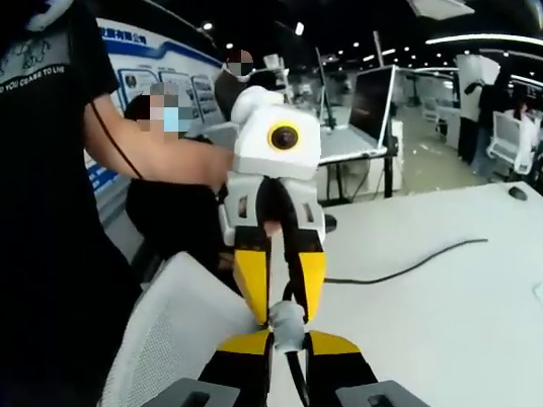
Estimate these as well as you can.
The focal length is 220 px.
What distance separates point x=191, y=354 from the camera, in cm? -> 23.4 cm
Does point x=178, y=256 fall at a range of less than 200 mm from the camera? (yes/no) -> no
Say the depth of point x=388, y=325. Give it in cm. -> 25.9 cm
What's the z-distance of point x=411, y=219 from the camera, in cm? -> 46.6 cm
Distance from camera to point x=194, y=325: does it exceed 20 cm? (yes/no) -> yes
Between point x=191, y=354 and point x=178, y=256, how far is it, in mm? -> 148 mm
